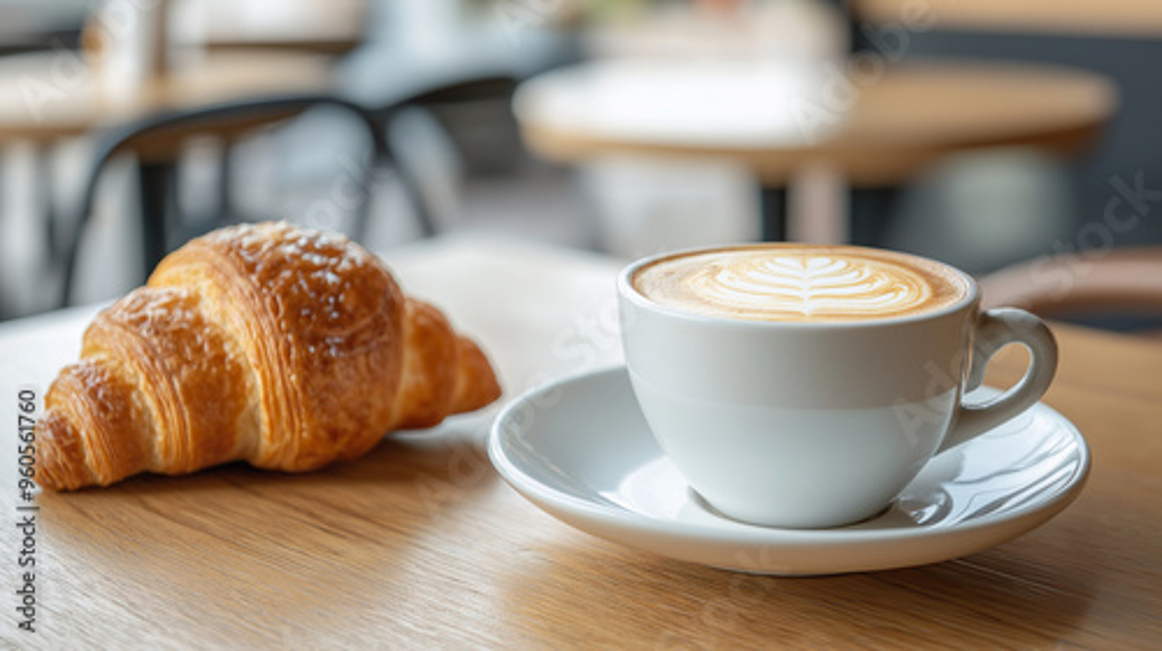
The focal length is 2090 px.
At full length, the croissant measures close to 0.124 m.
